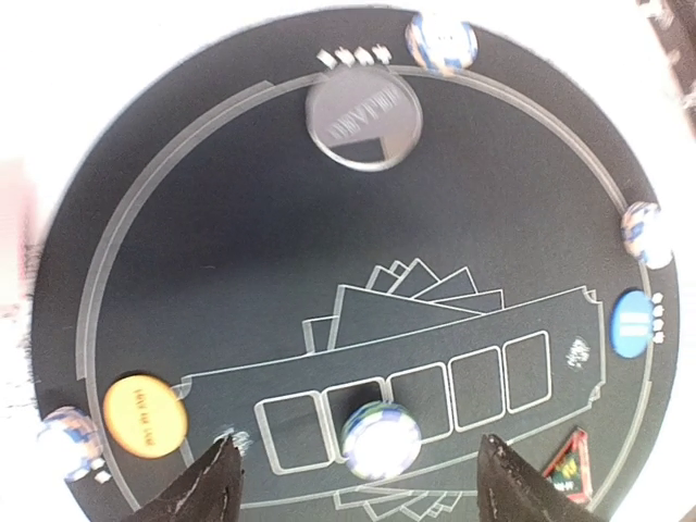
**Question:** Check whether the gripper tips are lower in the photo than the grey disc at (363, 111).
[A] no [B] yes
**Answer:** [B] yes

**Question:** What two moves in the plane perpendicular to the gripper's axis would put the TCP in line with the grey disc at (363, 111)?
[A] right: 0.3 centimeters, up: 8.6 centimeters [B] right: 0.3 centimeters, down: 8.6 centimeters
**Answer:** [A] right: 0.3 centimeters, up: 8.6 centimeters

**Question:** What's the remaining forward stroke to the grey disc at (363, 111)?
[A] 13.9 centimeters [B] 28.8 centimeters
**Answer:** [A] 13.9 centimeters

